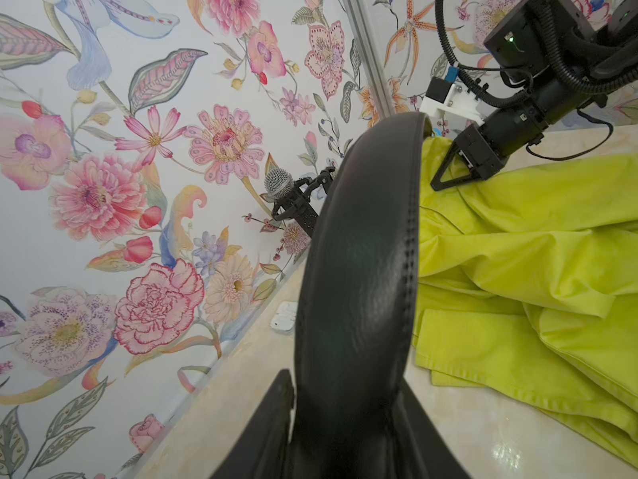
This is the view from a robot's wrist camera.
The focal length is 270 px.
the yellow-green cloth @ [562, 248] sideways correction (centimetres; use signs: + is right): 23.9
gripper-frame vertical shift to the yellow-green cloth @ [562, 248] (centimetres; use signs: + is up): -5.6
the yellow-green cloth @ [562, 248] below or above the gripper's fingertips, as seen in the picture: above
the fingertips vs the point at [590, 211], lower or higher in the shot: lower
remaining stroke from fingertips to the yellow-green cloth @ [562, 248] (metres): 0.188
